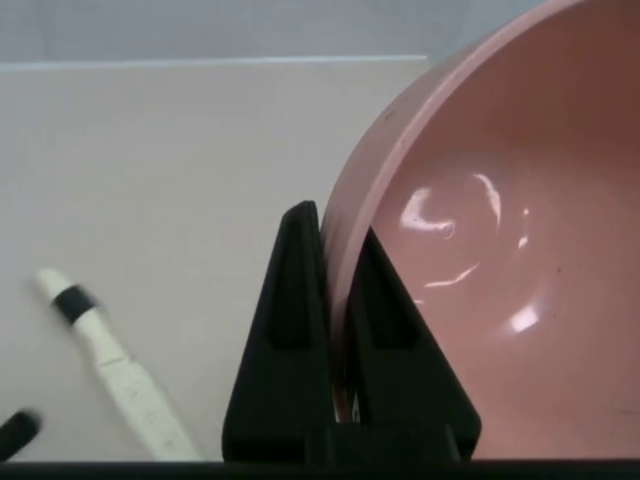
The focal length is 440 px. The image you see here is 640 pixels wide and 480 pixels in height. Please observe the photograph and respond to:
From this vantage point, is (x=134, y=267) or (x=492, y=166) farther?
(x=134, y=267)

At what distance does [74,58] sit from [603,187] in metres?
0.555

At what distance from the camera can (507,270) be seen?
0.532ft

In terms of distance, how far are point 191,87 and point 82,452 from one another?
0.437m

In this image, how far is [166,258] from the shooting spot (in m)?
0.359

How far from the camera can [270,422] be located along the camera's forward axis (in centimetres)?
6.6

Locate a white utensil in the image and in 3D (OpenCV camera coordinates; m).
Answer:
(115, 374), at (-0.132, 0.087, 0.274)

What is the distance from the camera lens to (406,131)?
0.291 ft

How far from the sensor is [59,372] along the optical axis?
0.274 meters

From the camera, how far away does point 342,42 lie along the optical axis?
0.718 m

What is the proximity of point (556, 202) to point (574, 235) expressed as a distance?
0.54 inches

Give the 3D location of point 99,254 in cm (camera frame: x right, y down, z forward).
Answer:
(-17.7, 1.1, 34.1)

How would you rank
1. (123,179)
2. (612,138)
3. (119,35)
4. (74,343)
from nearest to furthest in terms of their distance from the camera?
(612,138)
(74,343)
(123,179)
(119,35)

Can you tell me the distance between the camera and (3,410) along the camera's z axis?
0.250 m

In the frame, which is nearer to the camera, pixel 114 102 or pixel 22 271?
pixel 22 271

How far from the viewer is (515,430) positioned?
14.6cm

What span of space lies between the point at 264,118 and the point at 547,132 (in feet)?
1.453

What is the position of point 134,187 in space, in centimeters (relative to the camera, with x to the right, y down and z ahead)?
(-17.4, -4.9, 40.1)
